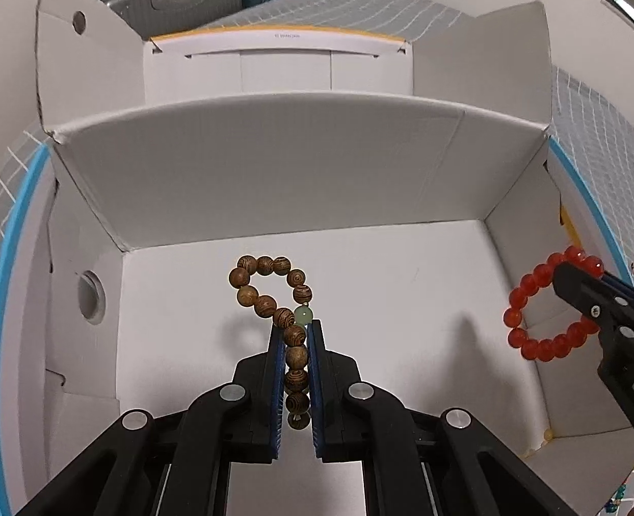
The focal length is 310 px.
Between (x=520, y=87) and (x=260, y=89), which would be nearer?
(x=520, y=87)

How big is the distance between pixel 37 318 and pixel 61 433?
56 mm

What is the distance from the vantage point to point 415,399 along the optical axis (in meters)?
0.187

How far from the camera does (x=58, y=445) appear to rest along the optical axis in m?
0.085

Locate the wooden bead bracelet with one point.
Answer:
(276, 298)

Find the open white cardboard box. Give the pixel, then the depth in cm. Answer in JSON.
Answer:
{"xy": [322, 178], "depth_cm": 19.2}

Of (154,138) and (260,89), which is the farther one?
(260,89)

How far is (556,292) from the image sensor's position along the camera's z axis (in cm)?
12.7

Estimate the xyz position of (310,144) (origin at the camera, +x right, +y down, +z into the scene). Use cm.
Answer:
(-0.3, -6.3, 16.6)

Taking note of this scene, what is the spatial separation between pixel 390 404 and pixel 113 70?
0.300 m

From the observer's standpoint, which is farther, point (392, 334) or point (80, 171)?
point (392, 334)

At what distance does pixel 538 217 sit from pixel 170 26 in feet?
2.568

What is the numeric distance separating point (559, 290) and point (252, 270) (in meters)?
0.151

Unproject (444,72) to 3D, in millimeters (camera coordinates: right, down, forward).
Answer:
(151, -212, 294)

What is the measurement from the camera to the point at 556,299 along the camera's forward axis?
0.627 ft

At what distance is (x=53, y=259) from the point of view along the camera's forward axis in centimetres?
11.4

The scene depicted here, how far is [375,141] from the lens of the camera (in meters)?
0.173

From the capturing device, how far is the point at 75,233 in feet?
0.456

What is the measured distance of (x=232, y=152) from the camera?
15.8cm
